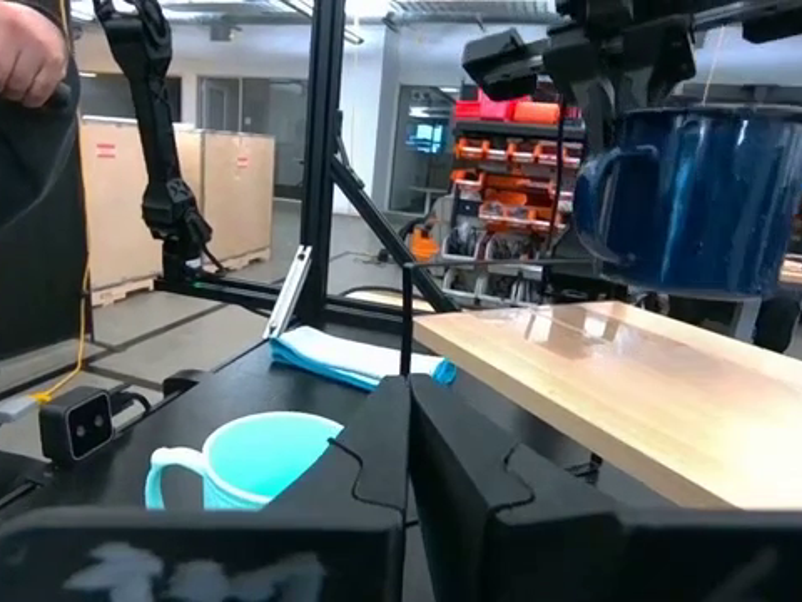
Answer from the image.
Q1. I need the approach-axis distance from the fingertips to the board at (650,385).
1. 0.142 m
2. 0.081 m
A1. 1.

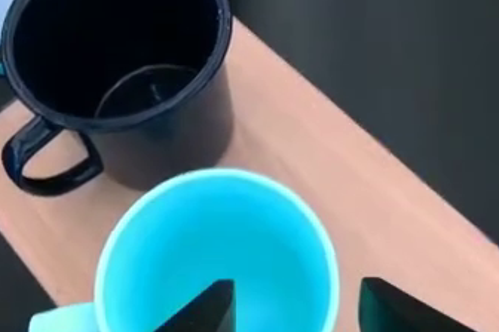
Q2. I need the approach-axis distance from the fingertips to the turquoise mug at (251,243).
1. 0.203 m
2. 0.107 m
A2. 2.

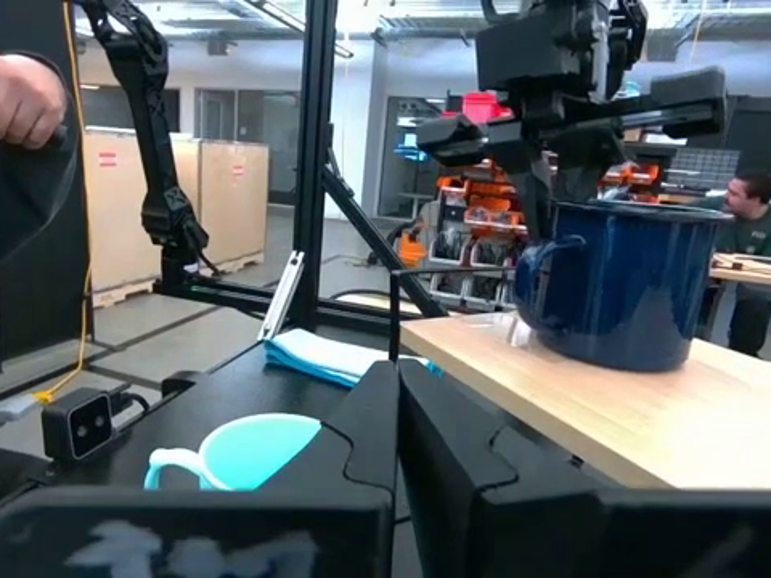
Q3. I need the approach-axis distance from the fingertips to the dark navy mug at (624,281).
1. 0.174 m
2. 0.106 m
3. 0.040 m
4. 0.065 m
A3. 1.

